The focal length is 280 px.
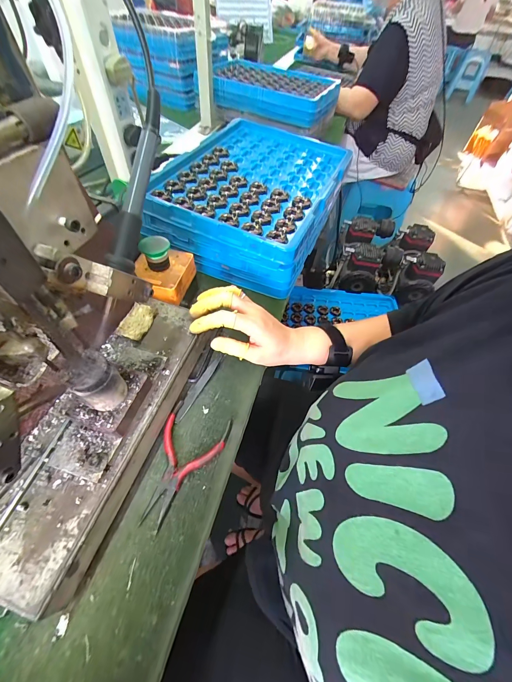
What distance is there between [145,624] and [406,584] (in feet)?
0.705

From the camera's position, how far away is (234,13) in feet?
5.543

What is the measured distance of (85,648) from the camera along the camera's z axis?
218 millimetres

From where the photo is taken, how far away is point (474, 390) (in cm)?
17.1

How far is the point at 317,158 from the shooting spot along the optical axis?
0.561m

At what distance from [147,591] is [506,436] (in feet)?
0.977

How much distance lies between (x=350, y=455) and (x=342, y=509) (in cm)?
3.9

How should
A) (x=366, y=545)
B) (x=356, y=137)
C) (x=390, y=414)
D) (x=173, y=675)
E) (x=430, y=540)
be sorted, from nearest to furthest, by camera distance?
1. (x=430, y=540)
2. (x=366, y=545)
3. (x=390, y=414)
4. (x=173, y=675)
5. (x=356, y=137)

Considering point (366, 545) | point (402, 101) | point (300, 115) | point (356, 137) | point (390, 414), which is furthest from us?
point (356, 137)

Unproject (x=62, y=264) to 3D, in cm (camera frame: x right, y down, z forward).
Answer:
(-11.9, -4.7, 17.1)

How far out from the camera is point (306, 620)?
19.4 centimetres

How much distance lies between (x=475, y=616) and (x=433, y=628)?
2.3 cm

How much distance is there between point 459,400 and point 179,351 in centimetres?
26.3

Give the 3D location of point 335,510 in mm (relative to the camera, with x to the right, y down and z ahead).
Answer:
(61, 130, 211)

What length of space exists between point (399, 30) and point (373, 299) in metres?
1.170

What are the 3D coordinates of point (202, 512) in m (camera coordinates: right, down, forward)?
(-0.053, 0.172, 0.276)

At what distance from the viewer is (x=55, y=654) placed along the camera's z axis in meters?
0.215

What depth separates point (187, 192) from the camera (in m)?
0.449

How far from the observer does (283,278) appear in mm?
409

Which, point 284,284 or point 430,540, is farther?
point 284,284

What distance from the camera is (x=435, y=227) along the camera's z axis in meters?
2.059

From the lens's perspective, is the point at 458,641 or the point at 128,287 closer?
the point at 458,641

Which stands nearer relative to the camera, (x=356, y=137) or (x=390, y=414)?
(x=390, y=414)
